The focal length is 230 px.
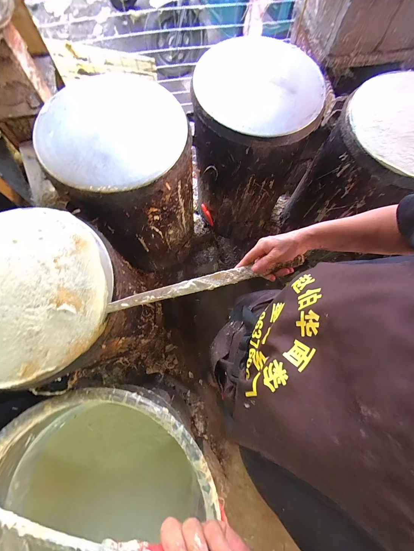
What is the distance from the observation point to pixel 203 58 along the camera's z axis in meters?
0.817

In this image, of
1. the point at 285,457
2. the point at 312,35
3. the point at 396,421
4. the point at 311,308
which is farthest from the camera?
the point at 312,35

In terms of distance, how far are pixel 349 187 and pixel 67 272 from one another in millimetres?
813

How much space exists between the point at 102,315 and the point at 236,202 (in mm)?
657

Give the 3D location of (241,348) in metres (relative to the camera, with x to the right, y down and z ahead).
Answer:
(0.062, 0.131, 0.398)

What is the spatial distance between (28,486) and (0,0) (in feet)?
4.023

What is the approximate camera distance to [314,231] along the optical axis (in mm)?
402

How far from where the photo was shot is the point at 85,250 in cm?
50.5

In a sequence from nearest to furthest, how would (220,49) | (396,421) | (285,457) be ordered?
(396,421)
(285,457)
(220,49)

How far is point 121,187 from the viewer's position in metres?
0.543

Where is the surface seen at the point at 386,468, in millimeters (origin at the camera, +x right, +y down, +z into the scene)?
(127, 137, 153)

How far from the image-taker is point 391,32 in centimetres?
76.5

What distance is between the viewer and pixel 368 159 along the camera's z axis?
24.09 inches

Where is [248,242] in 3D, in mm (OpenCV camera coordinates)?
(237, -186, 1287)

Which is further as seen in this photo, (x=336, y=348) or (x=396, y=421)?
(x=336, y=348)

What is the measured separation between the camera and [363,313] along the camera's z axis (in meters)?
0.218

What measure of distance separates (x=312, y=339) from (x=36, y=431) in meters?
0.762

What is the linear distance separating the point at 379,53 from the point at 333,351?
1187mm

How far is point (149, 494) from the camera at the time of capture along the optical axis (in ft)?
1.983

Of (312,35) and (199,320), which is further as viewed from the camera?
(199,320)

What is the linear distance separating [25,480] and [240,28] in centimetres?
197.5

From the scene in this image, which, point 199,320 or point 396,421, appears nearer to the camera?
point 396,421

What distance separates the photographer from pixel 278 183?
2.754 feet
